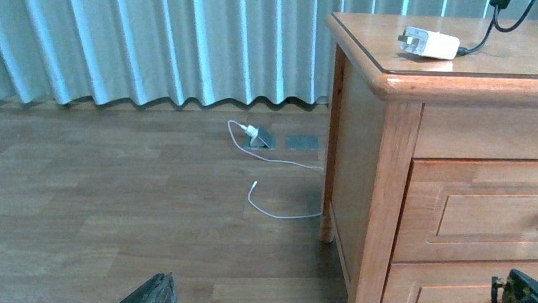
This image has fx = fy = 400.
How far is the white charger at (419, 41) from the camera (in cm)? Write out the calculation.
True size ≈ 6.3 cm
Opposite edges: (398, 37), (457, 50)
Size in pixels = sqrt((457 - 398)^2 + (50 - 37)^2) = 60 px
Distance from the camera = focal length * true size / size in pixels = 400 * 6.3 / 60 = 42.0 cm
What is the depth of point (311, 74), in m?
1.656
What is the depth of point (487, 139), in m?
0.421
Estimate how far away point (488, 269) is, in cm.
53.0
